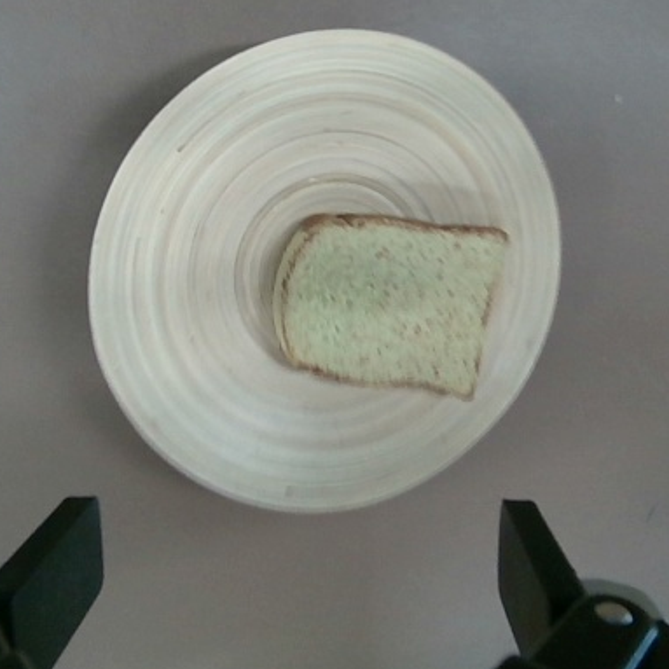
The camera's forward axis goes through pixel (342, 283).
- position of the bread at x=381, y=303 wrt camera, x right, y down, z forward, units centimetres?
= (2.5, 1.3, 43.9)
